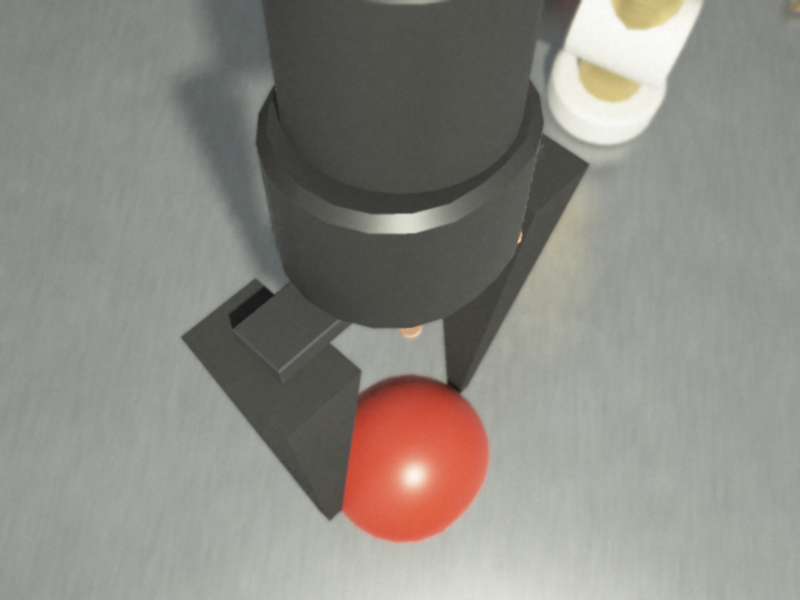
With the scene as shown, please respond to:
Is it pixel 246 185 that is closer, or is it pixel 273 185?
pixel 273 185

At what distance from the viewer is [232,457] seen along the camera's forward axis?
23.99 inches

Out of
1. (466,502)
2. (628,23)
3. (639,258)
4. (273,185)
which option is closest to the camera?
(273,185)

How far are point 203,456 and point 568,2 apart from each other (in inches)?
19.00

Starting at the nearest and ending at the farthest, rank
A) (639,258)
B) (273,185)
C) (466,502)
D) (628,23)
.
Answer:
1. (273,185)
2. (466,502)
3. (628,23)
4. (639,258)

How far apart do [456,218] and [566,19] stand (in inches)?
24.87

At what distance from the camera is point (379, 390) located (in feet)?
0.960

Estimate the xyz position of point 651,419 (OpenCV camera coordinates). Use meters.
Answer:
(0.184, 0.087, 0.622)

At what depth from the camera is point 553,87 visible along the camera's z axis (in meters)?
0.677

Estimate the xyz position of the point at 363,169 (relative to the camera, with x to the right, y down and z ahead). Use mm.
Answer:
(-6, -22, 145)

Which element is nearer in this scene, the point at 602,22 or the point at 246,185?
the point at 602,22

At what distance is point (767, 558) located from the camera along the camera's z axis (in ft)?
1.945

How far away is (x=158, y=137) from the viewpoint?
68.8cm

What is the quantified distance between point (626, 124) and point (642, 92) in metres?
0.030

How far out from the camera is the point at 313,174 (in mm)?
155

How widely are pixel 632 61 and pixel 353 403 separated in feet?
1.553

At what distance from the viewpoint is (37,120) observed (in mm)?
691

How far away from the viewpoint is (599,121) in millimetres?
660

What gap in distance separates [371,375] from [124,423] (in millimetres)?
182

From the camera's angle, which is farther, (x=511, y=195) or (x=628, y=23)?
(x=628, y=23)

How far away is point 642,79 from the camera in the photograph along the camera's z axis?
60.7cm

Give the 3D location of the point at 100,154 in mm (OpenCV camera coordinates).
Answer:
(-240, -117, 682)

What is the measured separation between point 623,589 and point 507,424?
0.137 m
